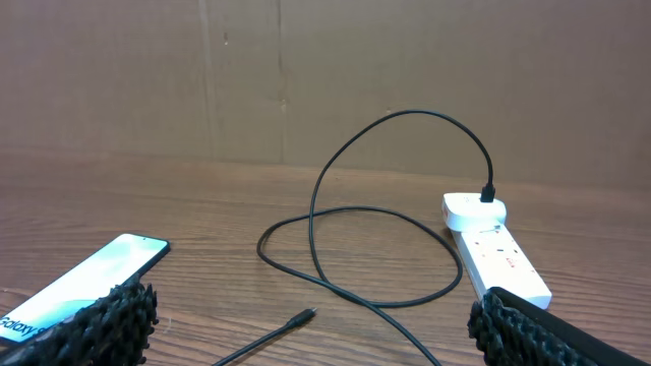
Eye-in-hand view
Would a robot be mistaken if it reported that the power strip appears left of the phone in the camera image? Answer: yes
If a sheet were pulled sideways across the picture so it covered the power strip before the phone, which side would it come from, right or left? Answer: right
